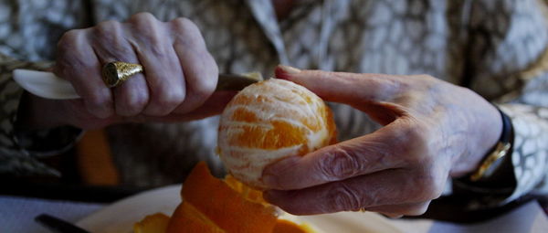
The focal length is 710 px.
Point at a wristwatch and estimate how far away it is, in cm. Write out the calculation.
Pixel: (496, 154)
Endpoints: (481, 181), (511, 120)
Span in pixels = √((511 - 481)² + (181 - 120)²) = 68 px
Actual span ≈ 4.9 cm
Depth = focal length · actual span / span in pixels = 710 · 4.9 / 68 = 51.2 cm
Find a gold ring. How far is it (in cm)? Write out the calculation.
Pixel: (119, 72)
Endpoints: (102, 77), (142, 66)
Span in pixels = √((142 - 102)² + (77 - 66)²) = 41 px
Actual span ≈ 2.4 cm
Depth = focal length · actual span / span in pixels = 710 · 2.4 / 41 = 41.6 cm
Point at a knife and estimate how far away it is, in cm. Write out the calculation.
Pixel: (68, 92)
Endpoints: (18, 83), (261, 79)
Span in pixels = √((261 - 18)² + (83 - 79)²) = 243 px
Actual span ≈ 15.0 cm
Depth = focal length · actual span / span in pixels = 710 · 15.0 / 243 = 43.8 cm
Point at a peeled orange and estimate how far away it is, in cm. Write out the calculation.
Pixel: (271, 127)
Endpoints: (218, 152), (323, 102)
Span in pixels = √((323 - 218)² + (152 - 102)²) = 116 px
Actual span ≈ 6.2 cm
Depth = focal length · actual span / span in pixels = 710 · 6.2 / 116 = 37.9 cm
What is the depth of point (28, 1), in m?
0.636
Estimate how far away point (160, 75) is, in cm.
42.4
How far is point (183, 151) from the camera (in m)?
0.674
